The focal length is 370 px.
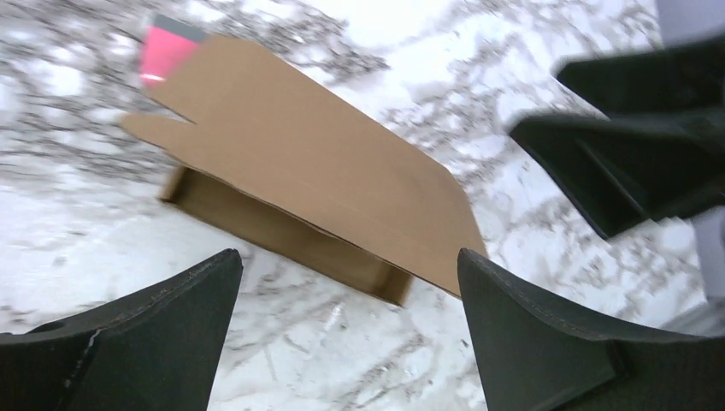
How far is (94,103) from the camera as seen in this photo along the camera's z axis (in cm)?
24.7

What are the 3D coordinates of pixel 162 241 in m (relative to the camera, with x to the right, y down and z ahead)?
(-0.143, 0.022, 0.258)

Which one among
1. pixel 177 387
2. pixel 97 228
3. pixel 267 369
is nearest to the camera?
pixel 177 387

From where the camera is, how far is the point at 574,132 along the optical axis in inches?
7.20

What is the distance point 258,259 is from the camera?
0.288 meters

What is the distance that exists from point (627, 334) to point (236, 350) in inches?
10.56

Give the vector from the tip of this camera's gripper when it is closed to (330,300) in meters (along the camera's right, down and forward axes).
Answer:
(-0.023, 0.057, 0.163)

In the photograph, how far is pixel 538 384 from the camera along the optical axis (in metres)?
0.082

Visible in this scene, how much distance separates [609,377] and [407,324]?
29.8cm

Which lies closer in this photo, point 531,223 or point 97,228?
point 97,228

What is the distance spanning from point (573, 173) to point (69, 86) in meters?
0.314

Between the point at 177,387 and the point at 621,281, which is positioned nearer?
the point at 177,387

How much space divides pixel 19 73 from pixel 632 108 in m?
0.391

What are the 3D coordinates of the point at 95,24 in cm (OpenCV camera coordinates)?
(-18.5, -12.7, 25.0)

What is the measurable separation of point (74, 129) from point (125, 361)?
0.232 meters

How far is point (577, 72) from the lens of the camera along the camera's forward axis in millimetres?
247

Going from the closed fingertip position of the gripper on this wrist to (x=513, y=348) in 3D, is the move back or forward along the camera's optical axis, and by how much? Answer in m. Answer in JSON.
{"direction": "back", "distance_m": 0.054}

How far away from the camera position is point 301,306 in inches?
11.84

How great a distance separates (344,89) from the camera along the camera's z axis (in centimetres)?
33.4

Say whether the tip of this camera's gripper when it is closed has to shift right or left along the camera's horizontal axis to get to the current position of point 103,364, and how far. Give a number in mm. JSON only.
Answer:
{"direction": "left", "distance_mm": 43}

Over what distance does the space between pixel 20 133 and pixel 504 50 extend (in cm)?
45.4

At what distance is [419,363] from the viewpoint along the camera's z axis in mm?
348

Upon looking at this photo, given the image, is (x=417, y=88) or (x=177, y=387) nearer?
(x=177, y=387)

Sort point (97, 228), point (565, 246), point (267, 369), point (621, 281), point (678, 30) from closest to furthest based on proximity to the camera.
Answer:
point (97, 228) → point (267, 369) → point (565, 246) → point (621, 281) → point (678, 30)

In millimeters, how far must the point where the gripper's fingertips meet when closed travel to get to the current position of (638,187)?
143

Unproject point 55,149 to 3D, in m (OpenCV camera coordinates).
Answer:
(-0.200, -0.039, 0.235)

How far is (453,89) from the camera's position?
394 millimetres
